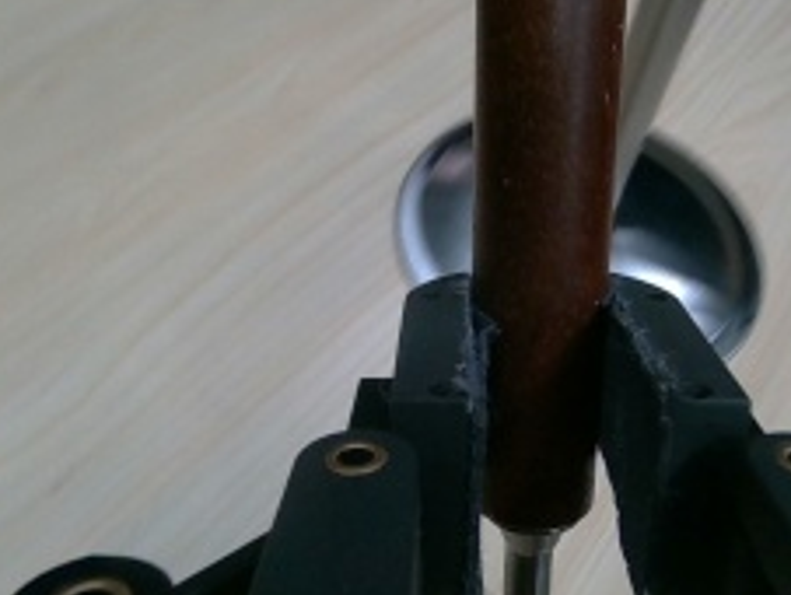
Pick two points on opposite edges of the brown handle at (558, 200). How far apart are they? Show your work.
Real size ≈ 1.7 cm
Opposite edges: (476, 198), (612, 202)
Size in pixels = √((612 - 476)² + (202 - 198)²) = 136 px
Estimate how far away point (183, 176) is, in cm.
29.6
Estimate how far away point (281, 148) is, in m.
0.31
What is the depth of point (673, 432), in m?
0.07
